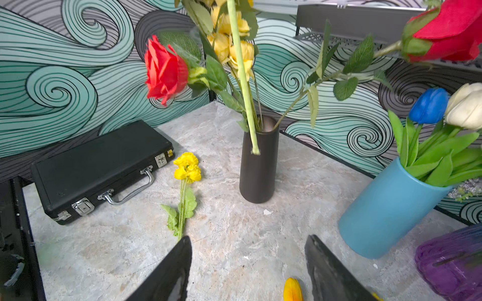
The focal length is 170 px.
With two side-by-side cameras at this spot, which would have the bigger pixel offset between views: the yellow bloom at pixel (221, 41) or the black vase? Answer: the yellow bloom
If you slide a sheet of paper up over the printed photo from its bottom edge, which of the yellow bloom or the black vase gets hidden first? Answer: the black vase
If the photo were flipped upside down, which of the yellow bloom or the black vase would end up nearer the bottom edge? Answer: the yellow bloom
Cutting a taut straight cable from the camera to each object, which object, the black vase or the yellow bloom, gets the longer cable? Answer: the black vase
